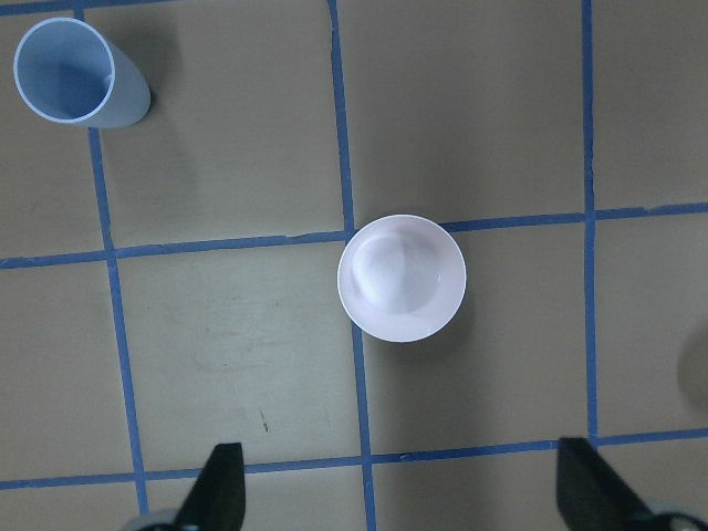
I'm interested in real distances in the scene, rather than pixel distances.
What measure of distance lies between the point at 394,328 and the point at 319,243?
11.2 centimetres

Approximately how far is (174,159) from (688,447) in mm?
608

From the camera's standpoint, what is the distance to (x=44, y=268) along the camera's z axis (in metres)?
0.513

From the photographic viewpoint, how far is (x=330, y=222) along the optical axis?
1.671ft

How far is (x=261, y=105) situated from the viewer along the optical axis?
49.6 centimetres

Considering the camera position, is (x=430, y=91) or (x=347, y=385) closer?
(x=430, y=91)

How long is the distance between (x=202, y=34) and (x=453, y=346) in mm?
391

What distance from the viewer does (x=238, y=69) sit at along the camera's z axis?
492 millimetres

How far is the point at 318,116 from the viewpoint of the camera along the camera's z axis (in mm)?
497

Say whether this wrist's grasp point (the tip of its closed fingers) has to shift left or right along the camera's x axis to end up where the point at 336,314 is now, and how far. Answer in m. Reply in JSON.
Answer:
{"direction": "left", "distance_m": 0.033}

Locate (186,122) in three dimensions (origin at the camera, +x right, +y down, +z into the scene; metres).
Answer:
(-0.165, -0.141, 0.498)

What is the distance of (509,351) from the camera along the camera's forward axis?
1.726 feet

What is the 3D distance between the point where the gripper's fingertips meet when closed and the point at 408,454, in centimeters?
40.6

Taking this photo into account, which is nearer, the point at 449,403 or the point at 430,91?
the point at 430,91

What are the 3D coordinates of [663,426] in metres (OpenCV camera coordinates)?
(0.321, 0.167, 0.537)

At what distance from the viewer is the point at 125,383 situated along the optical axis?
0.528m

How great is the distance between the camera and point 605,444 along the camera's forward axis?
0.539 meters

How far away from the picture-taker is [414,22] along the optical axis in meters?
0.487

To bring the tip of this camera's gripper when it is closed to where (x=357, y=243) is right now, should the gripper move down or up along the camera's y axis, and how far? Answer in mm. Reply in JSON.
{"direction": "up", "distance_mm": 80}

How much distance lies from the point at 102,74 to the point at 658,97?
536mm

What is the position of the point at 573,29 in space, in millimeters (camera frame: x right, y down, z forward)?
(207, -227, 488)

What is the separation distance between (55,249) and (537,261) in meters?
0.481

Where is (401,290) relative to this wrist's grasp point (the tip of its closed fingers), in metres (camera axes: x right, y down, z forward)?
(0.032, -0.035, 0.356)

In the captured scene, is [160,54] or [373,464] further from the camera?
[373,464]

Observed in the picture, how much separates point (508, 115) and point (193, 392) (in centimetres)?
42.1
